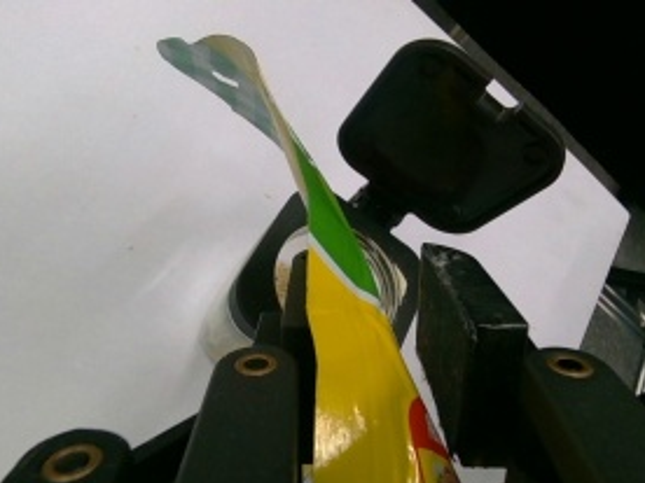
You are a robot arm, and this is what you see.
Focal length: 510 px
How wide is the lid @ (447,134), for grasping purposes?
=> 7.2 centimetres
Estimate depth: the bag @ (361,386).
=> 8.2 centimetres
